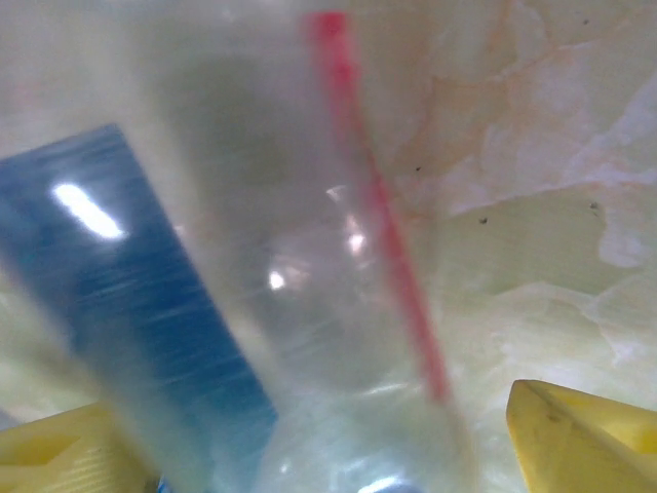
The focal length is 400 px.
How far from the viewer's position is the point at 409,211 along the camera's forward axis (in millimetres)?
96

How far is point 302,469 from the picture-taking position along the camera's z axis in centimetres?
13.5

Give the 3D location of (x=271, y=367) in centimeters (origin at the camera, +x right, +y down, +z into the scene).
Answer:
(-1.8, 3.6, 11.9)

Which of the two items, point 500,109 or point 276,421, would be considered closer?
point 500,109

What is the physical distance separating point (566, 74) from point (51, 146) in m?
0.114

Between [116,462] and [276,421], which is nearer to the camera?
[116,462]

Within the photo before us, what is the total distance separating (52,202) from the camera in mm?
95

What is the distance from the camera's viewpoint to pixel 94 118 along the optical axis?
8.9 cm

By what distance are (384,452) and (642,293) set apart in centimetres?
9.0

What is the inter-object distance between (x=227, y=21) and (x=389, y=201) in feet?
0.168

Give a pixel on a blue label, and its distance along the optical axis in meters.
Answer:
[154, 277], 0.104 meters

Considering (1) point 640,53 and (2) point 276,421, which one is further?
(2) point 276,421

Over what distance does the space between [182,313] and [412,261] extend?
0.206 ft

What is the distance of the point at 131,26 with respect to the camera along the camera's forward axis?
0.265 feet

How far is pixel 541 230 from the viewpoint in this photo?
0.315 ft

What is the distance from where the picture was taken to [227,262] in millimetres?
104

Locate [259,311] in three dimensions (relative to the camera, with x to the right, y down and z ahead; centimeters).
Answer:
(-2.0, 1.8, 11.0)

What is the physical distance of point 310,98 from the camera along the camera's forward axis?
85 mm
